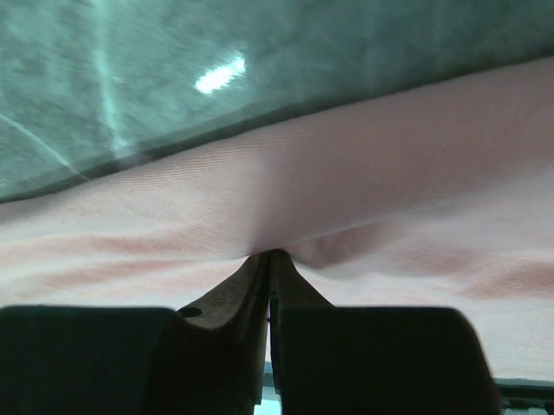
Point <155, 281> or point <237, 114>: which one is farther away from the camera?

point <155, 281>

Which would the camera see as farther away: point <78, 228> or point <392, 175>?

point <78, 228>

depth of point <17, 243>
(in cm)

15.3 cm

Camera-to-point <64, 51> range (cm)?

8.0 cm

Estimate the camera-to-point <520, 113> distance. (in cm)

7.4 cm

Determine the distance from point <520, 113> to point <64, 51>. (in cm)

10.6 cm

